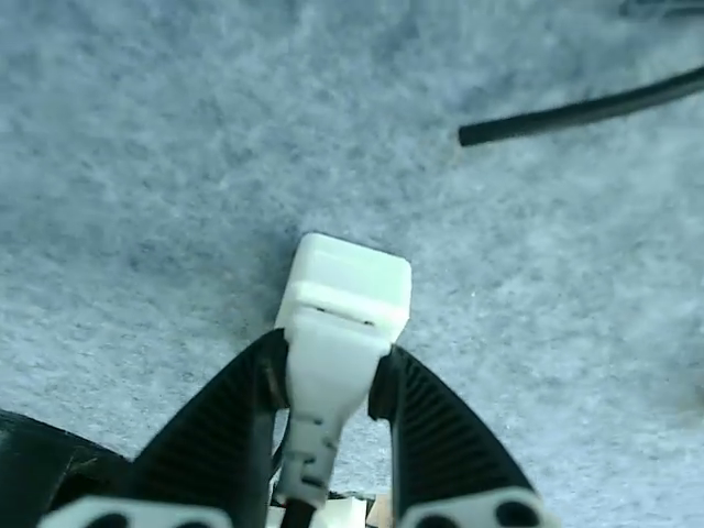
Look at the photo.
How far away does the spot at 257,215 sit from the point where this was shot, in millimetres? Along the camera's viewing axis, the spot at 257,215 is 115 mm out.
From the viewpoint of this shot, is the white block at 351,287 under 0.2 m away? yes
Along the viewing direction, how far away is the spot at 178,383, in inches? The estimated depth of the spot at 178,383 from the camera is 7 in.
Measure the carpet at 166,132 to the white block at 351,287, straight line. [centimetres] Straight-line distance, the carpet at 166,132 to the white block at 351,287: 5 cm.
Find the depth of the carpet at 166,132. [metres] Measured from the camera, the carpet at 166,132 is 0.10 m away.
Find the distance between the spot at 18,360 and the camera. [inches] The z-distance from the camera to the spot at 18,360 is 7 in.
